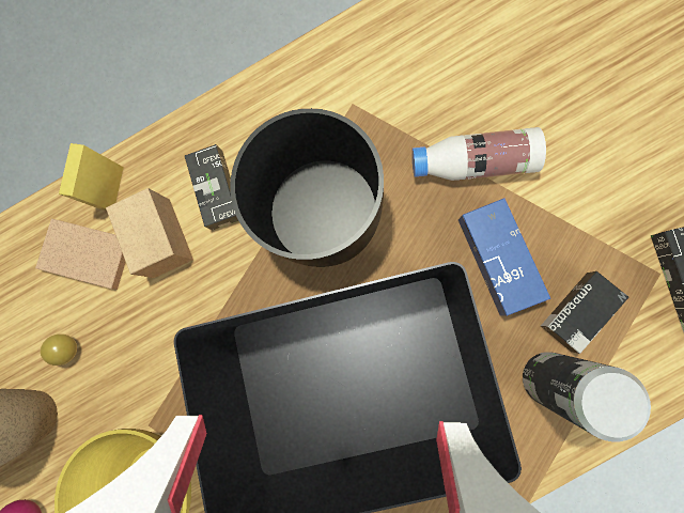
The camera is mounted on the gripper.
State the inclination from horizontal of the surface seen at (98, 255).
0 deg
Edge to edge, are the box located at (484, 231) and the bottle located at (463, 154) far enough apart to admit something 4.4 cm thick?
no
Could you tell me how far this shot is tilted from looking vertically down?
9 deg
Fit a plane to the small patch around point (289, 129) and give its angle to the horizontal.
90 deg
